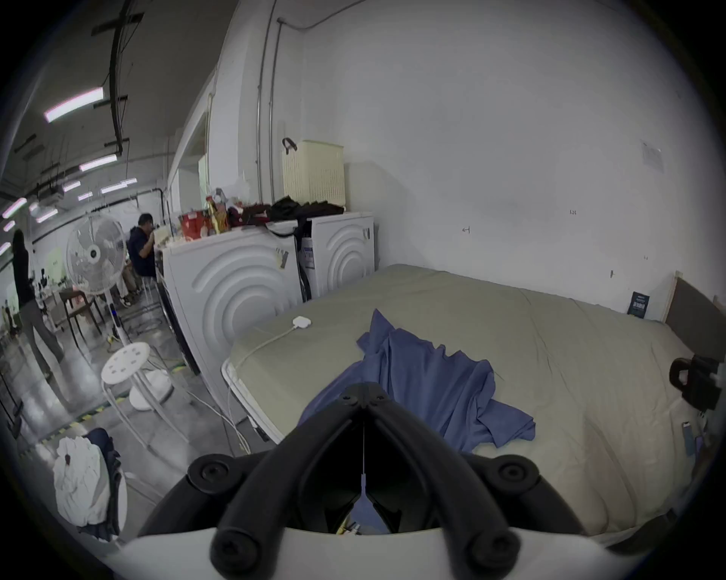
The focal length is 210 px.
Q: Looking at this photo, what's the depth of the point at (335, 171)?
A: 133.3 cm
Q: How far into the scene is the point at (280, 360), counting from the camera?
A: 53.6 cm
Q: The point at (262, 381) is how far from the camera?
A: 48.2 cm
